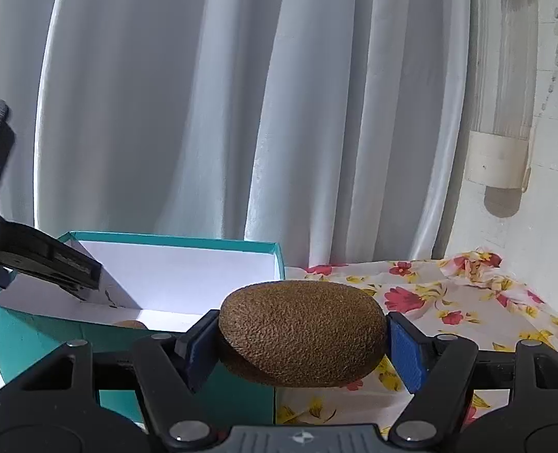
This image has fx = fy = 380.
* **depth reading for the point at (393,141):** 64.8 cm
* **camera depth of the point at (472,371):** 7.4 cm
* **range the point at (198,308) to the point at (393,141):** 43.2 cm
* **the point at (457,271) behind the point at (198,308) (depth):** 11.2 cm
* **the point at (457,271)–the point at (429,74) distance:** 35.9 cm
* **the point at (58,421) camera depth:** 5.3 cm
